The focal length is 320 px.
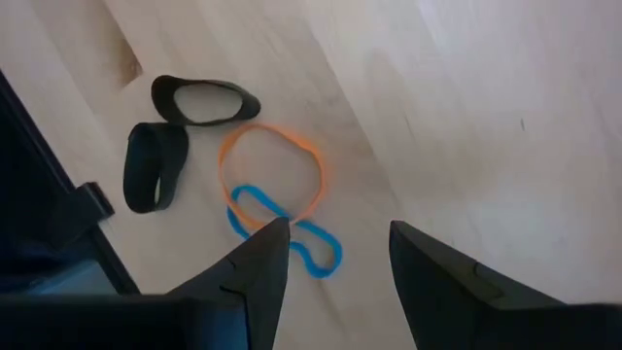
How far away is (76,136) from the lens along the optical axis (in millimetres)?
198

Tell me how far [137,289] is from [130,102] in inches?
4.99

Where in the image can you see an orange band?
(272,167)

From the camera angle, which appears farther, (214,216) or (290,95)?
(214,216)

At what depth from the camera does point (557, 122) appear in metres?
0.140

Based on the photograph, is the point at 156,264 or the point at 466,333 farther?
the point at 156,264

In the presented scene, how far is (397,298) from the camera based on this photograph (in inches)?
6.89

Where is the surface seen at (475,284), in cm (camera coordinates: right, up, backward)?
(3.3, -2.2, -6.4)

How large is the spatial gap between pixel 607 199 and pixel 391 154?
99 mm

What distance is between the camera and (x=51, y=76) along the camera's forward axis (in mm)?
192

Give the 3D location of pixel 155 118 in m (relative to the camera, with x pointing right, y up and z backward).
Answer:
(-0.093, 0.034, -0.183)

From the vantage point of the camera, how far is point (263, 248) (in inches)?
3.12

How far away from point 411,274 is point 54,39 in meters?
0.233

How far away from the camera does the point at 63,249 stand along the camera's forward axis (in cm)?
22.1

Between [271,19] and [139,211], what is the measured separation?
12.7cm

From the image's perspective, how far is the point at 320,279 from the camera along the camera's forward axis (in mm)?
183

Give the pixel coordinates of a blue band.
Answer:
[316,230]

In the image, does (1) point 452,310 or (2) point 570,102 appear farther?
(2) point 570,102

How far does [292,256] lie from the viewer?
0.183m
